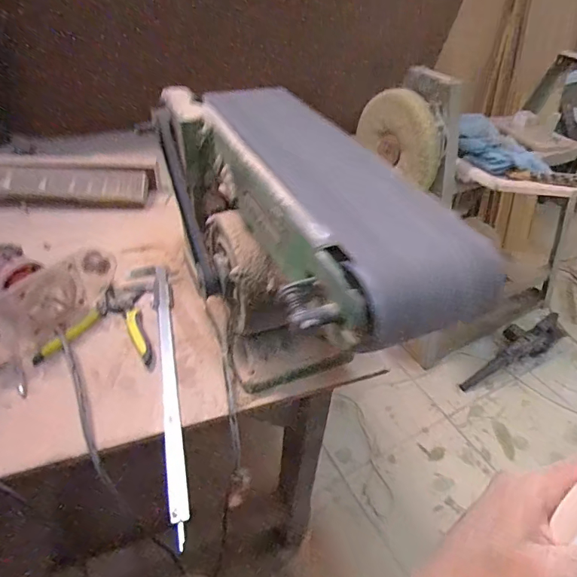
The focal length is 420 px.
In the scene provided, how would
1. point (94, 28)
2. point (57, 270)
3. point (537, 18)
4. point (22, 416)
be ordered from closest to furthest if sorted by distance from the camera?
point (22, 416)
point (57, 270)
point (94, 28)
point (537, 18)

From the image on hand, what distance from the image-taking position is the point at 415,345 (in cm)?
144.0

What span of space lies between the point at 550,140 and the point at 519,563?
1517 mm

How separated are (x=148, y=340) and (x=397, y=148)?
29.83 inches

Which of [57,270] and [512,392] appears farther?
[512,392]

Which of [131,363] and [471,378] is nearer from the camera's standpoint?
[131,363]

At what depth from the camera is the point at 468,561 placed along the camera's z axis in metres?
0.250

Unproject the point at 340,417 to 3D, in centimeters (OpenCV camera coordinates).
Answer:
(15.7, 39.3, 127.2)

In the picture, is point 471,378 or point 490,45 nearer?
point 471,378

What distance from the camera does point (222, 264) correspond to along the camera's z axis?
1.533 ft

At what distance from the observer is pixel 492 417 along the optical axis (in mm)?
1335

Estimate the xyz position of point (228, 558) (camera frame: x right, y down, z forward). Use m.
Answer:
(-0.108, 0.488, 0.756)

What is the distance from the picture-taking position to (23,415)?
0.471 meters

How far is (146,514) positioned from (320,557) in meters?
0.687

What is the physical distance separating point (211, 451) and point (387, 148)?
831 millimetres

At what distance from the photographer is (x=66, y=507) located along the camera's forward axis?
17.98 inches

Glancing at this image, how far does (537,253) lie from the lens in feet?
6.732

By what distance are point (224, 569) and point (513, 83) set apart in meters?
1.852

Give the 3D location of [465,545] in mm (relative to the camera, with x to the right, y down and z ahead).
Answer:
(109, 158, 257)

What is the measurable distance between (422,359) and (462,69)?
1117 mm

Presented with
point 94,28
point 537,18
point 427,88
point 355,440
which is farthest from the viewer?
point 537,18

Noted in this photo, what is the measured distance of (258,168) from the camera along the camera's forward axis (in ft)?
1.166

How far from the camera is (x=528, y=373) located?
1401 mm
